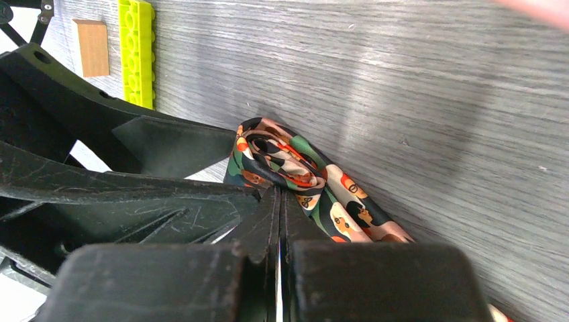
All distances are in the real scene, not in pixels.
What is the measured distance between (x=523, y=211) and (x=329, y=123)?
85 mm

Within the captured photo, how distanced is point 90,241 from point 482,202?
16.0 cm

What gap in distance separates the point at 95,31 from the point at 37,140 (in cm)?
17.9

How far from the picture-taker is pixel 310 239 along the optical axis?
8.2 cm

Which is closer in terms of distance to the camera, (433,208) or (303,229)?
(303,229)

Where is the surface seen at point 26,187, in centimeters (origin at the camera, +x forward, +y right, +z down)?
(9.2, -8.3, 0.8)

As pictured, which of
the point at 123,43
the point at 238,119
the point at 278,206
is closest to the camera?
the point at 278,206

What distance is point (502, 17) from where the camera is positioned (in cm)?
9.2

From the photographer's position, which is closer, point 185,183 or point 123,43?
point 185,183

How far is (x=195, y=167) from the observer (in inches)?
7.26

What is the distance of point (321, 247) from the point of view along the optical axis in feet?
0.112

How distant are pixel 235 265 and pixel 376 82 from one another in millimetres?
109

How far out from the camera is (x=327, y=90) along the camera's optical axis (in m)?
0.140

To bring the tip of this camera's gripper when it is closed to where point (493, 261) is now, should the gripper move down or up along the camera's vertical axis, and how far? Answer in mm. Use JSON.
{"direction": "down", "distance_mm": 23}

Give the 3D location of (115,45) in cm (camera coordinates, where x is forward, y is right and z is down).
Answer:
(26.8, -15.9, -10.8)

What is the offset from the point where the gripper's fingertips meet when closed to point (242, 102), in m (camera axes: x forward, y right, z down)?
(0.031, -0.024, -0.053)

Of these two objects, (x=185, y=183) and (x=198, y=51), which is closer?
(x=185, y=183)

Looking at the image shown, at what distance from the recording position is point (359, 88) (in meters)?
0.129

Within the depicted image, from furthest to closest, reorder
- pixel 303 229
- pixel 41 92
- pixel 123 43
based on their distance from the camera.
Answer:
pixel 123 43 → pixel 41 92 → pixel 303 229

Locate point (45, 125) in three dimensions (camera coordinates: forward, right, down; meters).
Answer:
(0.144, -0.120, -0.018)

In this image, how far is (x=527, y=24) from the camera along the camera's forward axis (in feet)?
0.291

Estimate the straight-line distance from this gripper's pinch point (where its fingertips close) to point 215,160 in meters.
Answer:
0.058

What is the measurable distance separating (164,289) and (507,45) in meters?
0.117

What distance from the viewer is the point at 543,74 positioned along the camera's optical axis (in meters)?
0.090

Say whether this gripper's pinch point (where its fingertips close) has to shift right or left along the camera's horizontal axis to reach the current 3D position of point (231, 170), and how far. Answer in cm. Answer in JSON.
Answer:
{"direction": "left", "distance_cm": 2.6}

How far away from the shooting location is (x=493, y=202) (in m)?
0.108
